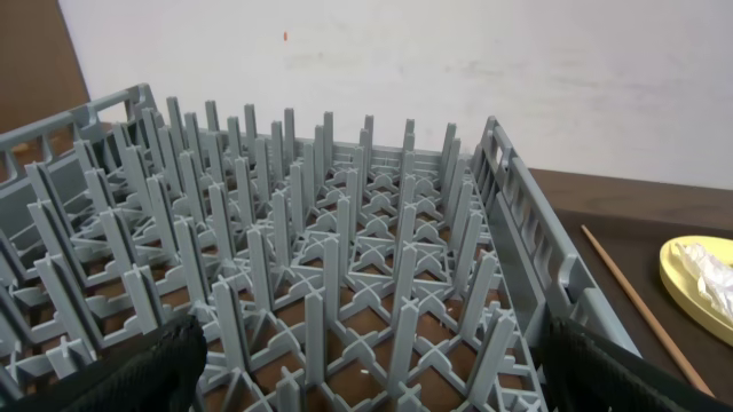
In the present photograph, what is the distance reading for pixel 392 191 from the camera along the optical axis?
18.83 inches

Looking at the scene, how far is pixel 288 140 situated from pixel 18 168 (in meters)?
0.277

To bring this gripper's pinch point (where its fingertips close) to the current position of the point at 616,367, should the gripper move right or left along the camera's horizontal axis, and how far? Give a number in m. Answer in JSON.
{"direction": "right", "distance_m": 0.046}

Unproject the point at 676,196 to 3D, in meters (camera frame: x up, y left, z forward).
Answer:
(0.015, -0.458, 0.548)

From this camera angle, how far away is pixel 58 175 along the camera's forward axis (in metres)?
0.380

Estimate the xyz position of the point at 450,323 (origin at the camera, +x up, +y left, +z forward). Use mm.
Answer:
(-94, -65, 299)

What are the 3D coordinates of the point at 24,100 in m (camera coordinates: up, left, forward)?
(0.152, 0.493, 0.527)

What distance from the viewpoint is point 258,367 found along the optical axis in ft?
0.854

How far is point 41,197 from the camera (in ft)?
1.066

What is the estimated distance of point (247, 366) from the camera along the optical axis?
0.252m

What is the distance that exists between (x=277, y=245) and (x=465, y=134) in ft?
1.241

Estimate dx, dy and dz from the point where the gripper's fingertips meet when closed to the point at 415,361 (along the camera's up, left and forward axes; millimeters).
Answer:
(-79, -34, 174)

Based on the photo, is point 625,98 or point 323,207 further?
point 625,98

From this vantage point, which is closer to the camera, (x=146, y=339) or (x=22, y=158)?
(x=146, y=339)

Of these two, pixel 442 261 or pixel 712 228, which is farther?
pixel 712 228

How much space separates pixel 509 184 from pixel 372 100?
28.0 cm

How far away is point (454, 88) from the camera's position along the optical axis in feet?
1.821

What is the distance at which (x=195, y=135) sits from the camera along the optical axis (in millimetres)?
476

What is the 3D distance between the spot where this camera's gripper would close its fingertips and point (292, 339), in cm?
18.6

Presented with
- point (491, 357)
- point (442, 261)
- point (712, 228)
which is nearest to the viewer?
point (491, 357)

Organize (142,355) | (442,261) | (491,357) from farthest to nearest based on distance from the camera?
1. (442,261)
2. (491,357)
3. (142,355)

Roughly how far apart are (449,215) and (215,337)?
26.7 centimetres

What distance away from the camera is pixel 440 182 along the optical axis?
49.9cm

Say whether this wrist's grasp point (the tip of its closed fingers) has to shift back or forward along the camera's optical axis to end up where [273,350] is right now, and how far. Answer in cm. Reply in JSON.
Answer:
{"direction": "forward", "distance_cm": 16.8}

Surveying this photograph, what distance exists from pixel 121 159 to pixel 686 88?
2.518ft

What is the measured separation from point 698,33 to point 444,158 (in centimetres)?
36.9

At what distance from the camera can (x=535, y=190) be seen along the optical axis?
0.318 metres
